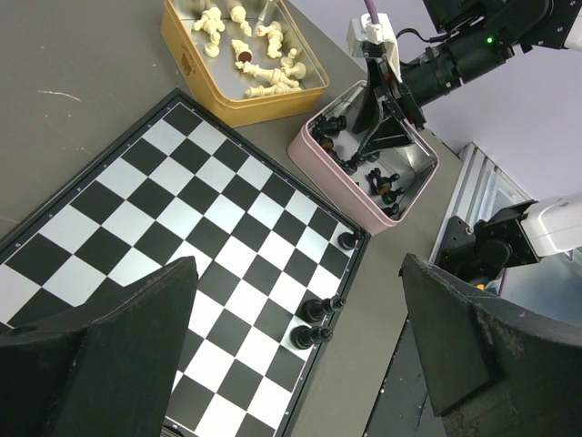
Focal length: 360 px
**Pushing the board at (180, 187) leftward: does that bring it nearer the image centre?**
no

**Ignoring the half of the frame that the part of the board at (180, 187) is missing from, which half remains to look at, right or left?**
left

